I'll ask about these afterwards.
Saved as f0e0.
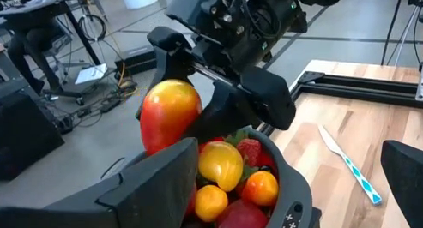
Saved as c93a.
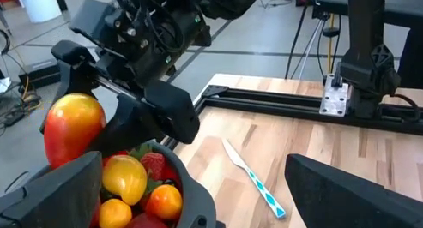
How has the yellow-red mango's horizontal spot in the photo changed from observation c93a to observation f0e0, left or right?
right

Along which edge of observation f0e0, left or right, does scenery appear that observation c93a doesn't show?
left

